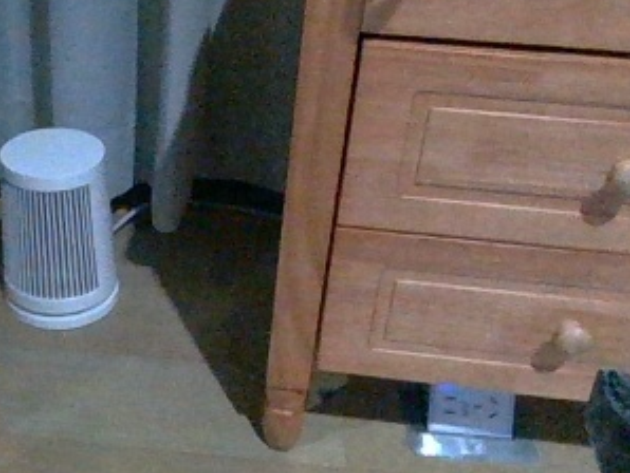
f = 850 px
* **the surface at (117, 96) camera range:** 35 in
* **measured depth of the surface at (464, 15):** 21 in
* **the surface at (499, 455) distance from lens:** 32 in
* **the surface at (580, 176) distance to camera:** 23 in
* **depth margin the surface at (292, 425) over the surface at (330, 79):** 7 in
